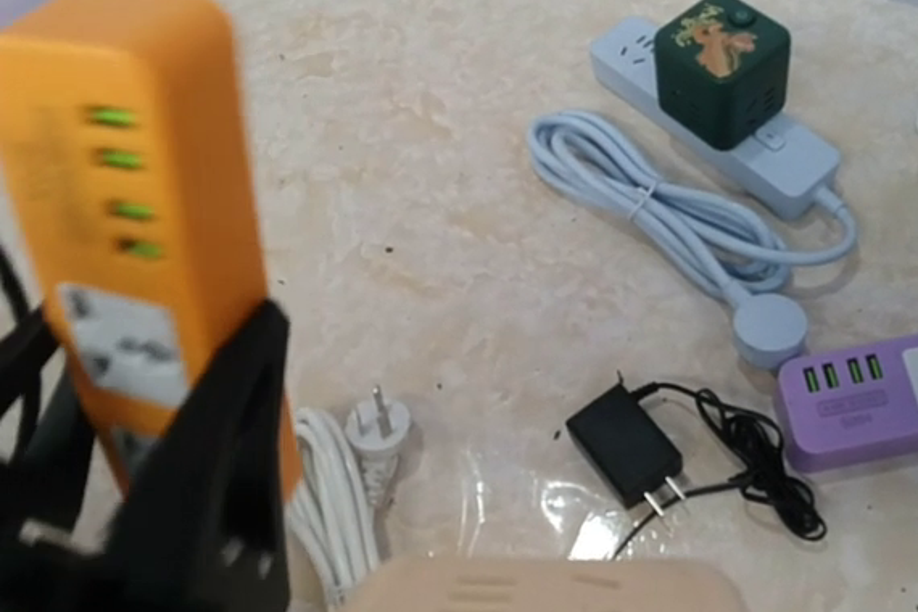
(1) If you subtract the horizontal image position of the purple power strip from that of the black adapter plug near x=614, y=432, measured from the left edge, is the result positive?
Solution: no
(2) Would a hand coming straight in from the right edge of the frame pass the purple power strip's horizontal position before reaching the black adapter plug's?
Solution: yes
